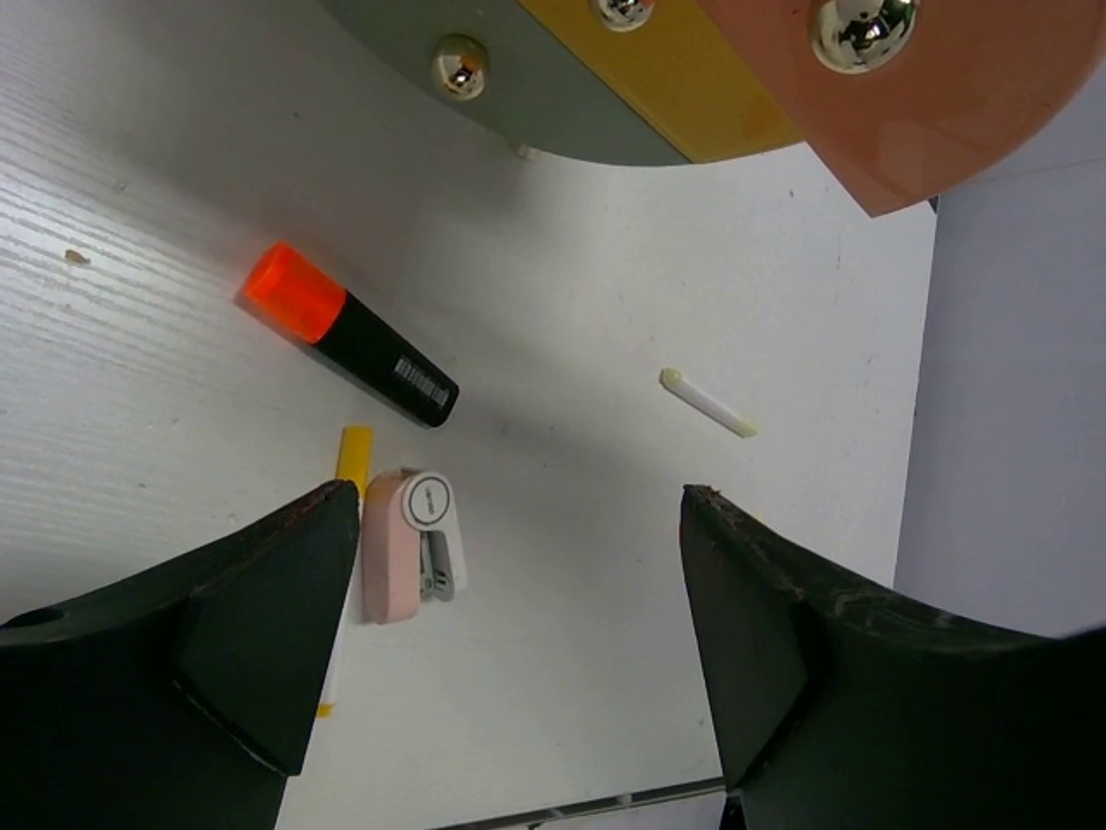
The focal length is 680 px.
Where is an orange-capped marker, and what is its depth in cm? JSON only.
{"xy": [286, 286], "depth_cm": 25.7}
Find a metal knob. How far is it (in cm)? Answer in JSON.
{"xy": [858, 35], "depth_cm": 14.7}
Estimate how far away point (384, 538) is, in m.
0.286
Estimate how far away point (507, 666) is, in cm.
36.5
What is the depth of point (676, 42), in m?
0.227
